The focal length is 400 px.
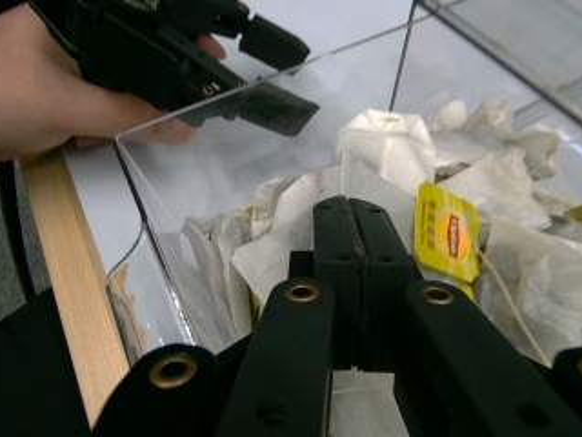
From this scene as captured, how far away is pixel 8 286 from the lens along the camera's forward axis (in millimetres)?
907

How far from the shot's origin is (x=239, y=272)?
121 mm

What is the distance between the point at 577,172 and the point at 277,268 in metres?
0.211

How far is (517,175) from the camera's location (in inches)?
5.51

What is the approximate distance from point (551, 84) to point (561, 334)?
0.754ft

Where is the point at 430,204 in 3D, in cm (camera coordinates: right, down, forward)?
(4.1, -0.4, 11.5)

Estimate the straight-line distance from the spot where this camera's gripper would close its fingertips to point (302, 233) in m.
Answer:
0.021

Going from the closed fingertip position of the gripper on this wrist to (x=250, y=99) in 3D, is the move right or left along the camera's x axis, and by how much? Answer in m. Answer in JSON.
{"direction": "left", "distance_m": 0.034}

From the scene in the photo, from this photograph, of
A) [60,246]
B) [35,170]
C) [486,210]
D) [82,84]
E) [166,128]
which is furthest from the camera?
[35,170]

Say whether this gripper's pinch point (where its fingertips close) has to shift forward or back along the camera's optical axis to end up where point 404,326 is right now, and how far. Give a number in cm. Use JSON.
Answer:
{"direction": "back", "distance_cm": 3.9}

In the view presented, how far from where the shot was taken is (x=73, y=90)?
0.196 meters

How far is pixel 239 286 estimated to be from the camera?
127mm

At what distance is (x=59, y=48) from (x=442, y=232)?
7.65 inches

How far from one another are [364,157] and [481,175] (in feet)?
0.149

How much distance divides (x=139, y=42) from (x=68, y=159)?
112mm

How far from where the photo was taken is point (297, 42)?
0.811 ft

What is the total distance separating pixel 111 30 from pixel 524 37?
0.966ft

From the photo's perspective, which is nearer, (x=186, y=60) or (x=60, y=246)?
(x=186, y=60)

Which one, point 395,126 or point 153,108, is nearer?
point 395,126

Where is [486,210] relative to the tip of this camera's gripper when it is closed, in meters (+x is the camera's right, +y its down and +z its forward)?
(0.056, -0.009, 0.029)

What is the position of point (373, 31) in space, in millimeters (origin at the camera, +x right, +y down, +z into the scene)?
(65, -146, 305)

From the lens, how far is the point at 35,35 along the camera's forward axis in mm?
193

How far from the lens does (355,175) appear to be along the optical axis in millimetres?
129

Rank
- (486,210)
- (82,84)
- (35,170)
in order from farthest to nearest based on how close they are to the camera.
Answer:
(35,170) > (82,84) > (486,210)

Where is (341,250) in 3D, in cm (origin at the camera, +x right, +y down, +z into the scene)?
(1.1, 0.7, 8.4)

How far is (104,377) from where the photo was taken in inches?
7.58
